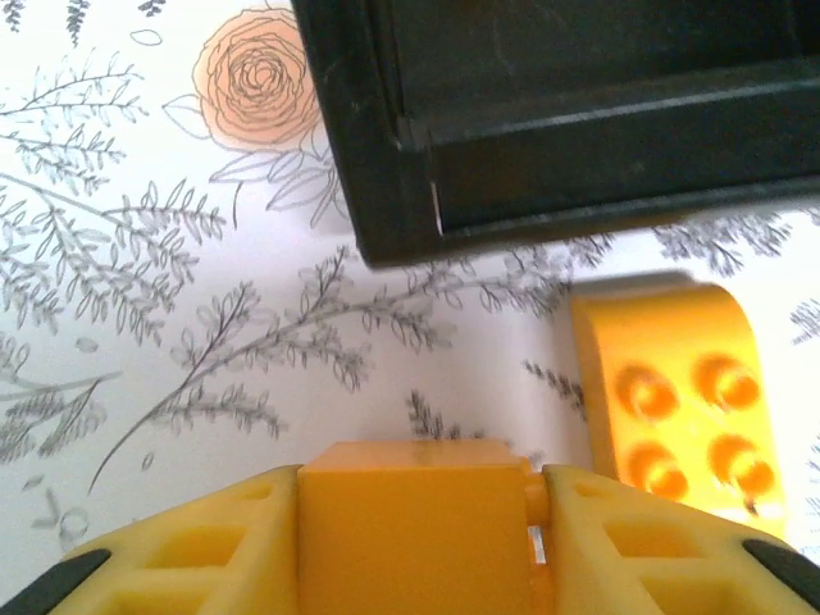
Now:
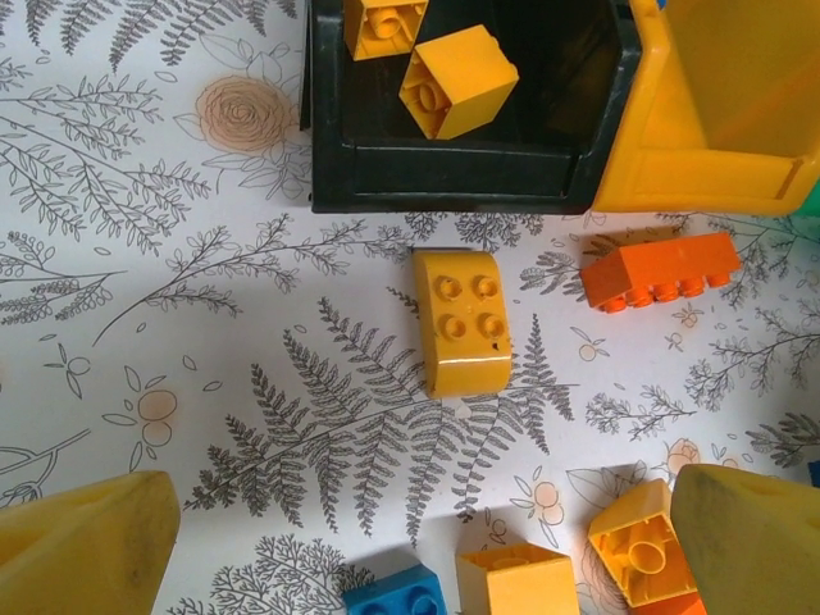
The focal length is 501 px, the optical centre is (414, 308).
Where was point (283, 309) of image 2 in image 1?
[351, 418]
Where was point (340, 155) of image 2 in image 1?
[397, 168]
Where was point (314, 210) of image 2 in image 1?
[371, 268]
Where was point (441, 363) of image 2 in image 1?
hidden
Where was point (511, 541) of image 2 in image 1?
out of view
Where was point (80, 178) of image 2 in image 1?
[48, 233]
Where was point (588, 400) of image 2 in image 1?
out of view
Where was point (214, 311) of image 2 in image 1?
[246, 431]
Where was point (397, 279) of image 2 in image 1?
[543, 347]
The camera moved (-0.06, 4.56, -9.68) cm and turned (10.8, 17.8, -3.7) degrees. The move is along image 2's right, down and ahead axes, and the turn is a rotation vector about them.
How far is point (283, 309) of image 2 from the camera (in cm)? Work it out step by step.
In image 1: (351, 418)
Lens distortion: small
With the camera's turn undone = (351, 418) rotated by (-10.8, -17.8, 3.7) degrees = (158, 530)
Shift in y = 530 - 309 = 221 px
Pixels from centre = 530 - 308 = 222 px
Depth = (focal length × move down - pixels from centre × move ahead) / shift = (501 × 4.56 - 222 × (-9.68)) / 221 = (2284.56 - (-2148.96)) / 221 = 4433.52 / 221 = 20.1 cm
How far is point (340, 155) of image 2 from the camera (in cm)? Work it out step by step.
In image 1: (397, 168)
Lens distortion: small
With the camera's turn undone = (397, 168) rotated by (-10.8, -17.8, 3.7) degrees = (244, 255)
Shift in y = 255 - 155 = 100 px
Pixels from centre = 255 - 308 = -53 px
Depth = (focal length × move down - pixels from centre × move ahead) / shift = (501 × 4.56 - (-53) × (-9.68)) / 100 = (2284.56 - 513.04) / 100 = 1771.52 / 100 = 17.7 cm
